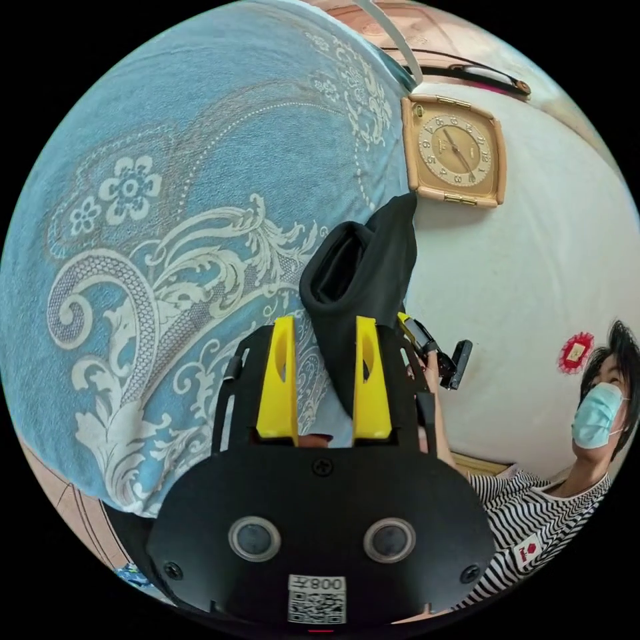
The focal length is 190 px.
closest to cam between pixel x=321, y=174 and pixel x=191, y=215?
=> Pixel x=191, y=215 is nearer the lens.
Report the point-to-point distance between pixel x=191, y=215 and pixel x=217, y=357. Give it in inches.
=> roughly 4.2 inches
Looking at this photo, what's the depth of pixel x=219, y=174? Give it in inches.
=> Looks like 3.7 inches.
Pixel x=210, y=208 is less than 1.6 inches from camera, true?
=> Nope
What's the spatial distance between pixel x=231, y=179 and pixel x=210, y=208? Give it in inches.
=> Looks like 1.1 inches.
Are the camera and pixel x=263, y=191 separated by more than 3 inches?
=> Yep
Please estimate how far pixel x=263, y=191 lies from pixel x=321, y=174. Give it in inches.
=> Roughly 3.6 inches in a straight line.
